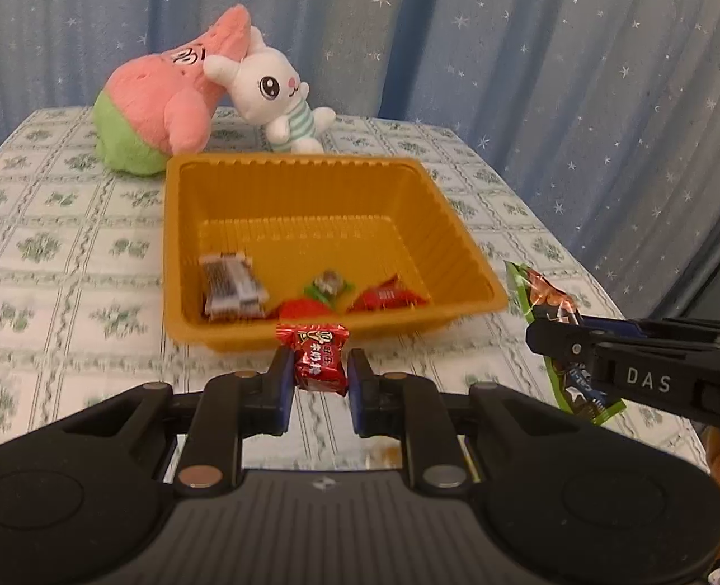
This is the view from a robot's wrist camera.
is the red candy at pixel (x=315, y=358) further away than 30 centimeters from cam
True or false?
false
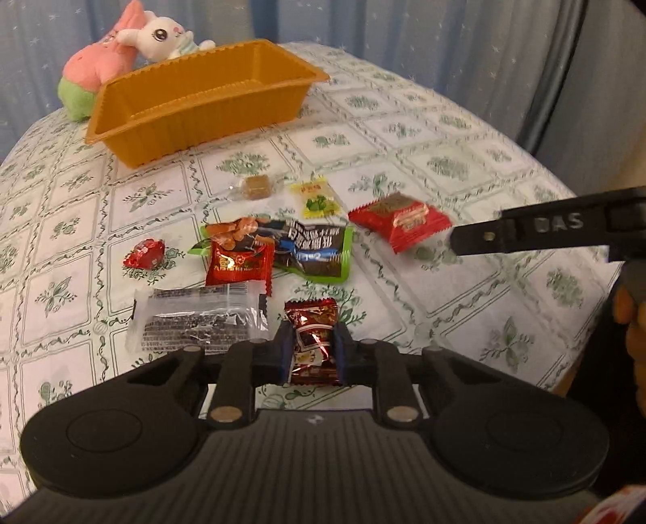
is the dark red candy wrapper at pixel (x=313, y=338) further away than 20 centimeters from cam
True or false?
false
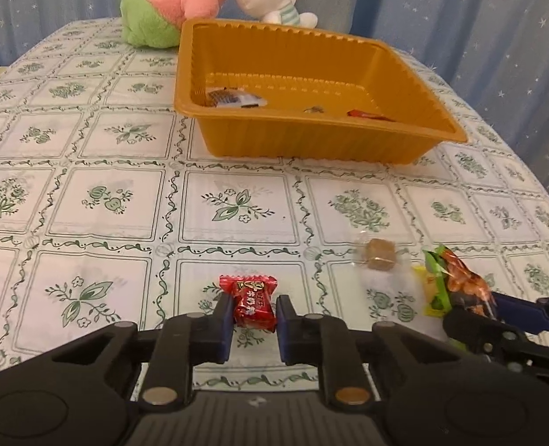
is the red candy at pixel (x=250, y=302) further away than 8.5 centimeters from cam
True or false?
true
